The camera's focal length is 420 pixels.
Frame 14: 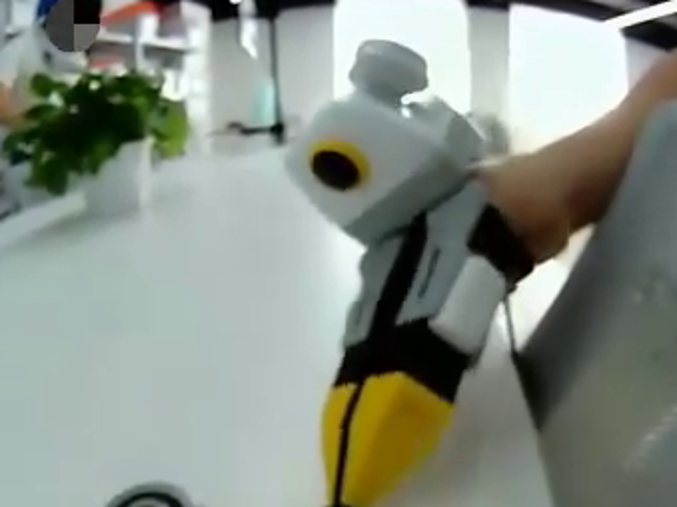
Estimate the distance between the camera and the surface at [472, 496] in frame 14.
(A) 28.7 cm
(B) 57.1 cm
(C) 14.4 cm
(C) 14.4 cm
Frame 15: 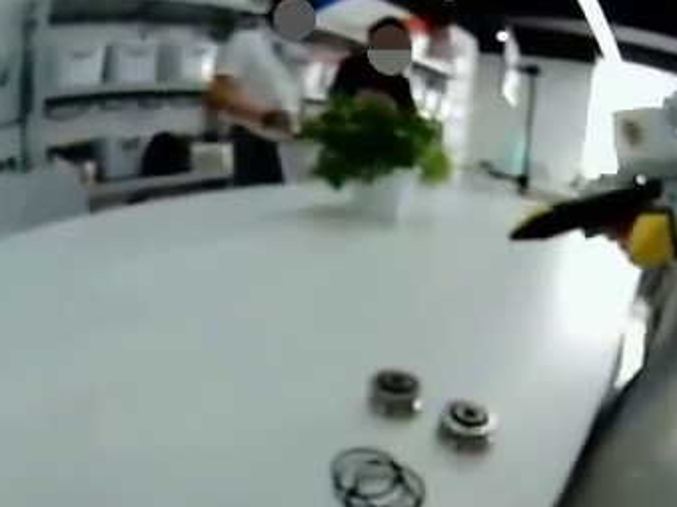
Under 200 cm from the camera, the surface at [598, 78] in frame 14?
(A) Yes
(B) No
(B) No
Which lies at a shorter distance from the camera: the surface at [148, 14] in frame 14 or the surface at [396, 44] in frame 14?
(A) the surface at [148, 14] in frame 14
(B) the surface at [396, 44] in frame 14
(B) the surface at [396, 44] in frame 14
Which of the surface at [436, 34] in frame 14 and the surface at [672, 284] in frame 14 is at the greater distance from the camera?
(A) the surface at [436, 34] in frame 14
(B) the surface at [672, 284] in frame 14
(A) the surface at [436, 34] in frame 14
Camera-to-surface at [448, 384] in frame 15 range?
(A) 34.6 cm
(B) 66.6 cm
(A) 34.6 cm
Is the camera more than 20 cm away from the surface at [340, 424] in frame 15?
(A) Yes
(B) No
(A) Yes
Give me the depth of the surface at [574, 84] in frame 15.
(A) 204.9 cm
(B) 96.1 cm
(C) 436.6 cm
(C) 436.6 cm
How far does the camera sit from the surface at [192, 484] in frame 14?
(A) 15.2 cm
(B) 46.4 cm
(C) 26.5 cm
(A) 15.2 cm
